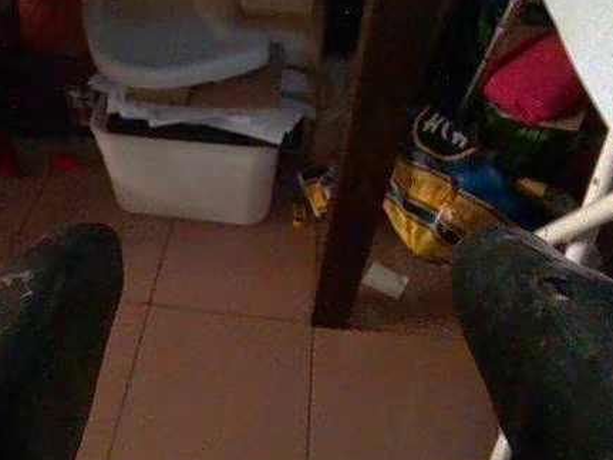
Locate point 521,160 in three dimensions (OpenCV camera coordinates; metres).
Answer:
(0.337, -0.111, 0.937)

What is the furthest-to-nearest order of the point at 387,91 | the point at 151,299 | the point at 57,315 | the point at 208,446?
the point at 151,299, the point at 208,446, the point at 387,91, the point at 57,315

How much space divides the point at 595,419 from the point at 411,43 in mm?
525

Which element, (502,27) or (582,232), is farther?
(502,27)

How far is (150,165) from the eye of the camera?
3.104 ft

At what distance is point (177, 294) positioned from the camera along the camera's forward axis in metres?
0.959

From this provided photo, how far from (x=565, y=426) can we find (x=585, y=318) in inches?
0.51

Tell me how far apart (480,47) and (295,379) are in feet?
2.139

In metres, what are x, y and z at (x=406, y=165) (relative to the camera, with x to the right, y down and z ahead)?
(0.161, -0.105, 0.957)

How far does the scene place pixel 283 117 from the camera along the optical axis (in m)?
0.891

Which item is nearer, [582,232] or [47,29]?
[582,232]

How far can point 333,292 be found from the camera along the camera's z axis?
2.887 feet

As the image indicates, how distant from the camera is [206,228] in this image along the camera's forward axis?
105.4 cm

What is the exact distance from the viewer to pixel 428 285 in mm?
1019

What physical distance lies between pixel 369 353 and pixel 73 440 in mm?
876

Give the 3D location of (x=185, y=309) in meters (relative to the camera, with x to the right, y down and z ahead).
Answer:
(-0.200, 0.132, 0.943)

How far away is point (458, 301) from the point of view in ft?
0.333

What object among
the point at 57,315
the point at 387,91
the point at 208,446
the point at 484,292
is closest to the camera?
the point at 57,315

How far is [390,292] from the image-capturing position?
99.8 centimetres

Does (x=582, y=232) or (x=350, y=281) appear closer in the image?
(x=582, y=232)

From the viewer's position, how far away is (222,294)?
38.10 inches

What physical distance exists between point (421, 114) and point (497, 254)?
2.945ft
